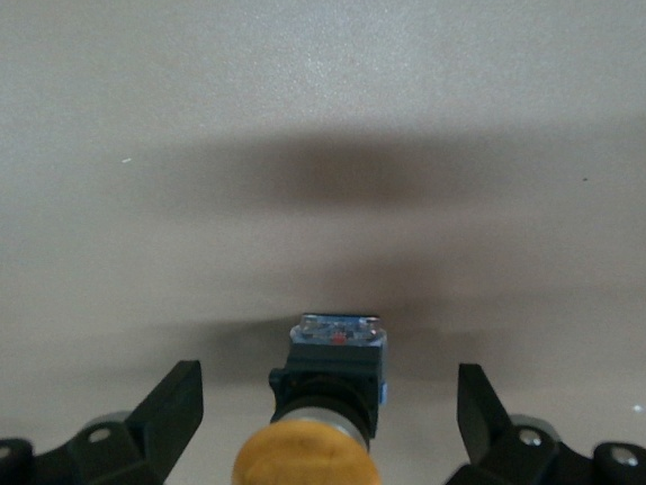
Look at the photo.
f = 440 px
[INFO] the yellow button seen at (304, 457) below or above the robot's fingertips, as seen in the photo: below
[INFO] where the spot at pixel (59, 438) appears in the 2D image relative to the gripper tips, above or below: below
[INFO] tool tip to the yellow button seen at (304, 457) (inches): 2.2
